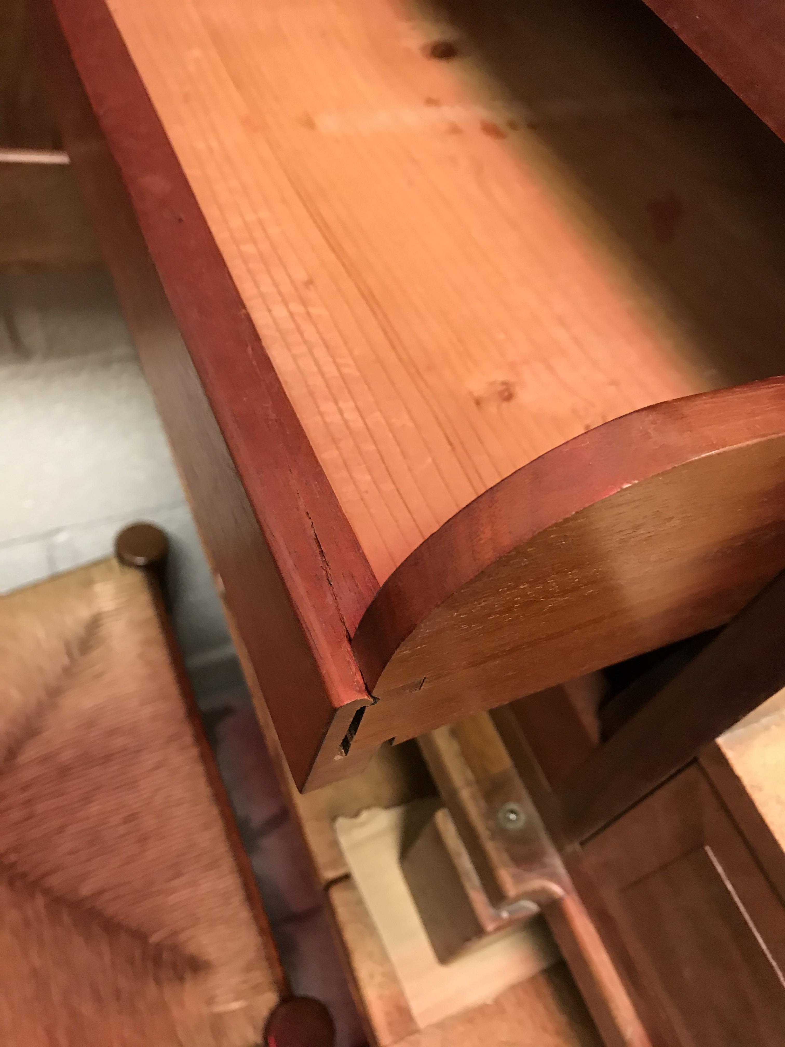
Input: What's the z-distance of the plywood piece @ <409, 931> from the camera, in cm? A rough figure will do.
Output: 70 centimetres
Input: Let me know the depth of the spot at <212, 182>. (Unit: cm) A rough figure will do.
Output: 43 centimetres
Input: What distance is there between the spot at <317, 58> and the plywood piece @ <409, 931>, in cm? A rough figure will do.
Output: 57 centimetres
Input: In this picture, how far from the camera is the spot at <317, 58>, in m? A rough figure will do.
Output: 0.48 metres
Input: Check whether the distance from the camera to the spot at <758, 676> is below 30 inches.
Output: Yes
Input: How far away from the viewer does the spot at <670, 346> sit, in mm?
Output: 428 millimetres
